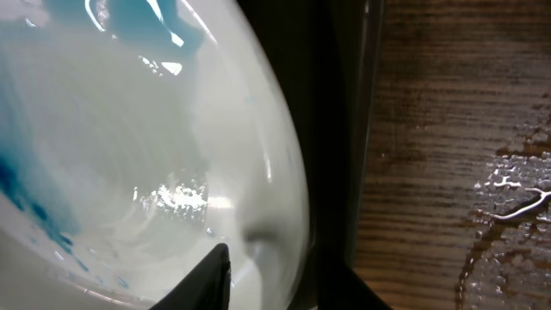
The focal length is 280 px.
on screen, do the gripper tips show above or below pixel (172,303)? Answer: The gripper tips appear above pixel (172,303) in the photo.
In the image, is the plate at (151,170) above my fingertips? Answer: Yes.
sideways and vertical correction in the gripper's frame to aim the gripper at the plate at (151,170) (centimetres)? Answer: You'd move 5 centimeters to the left and 2 centimeters up.
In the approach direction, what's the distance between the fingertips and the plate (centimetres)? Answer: Around 2 centimeters to go.
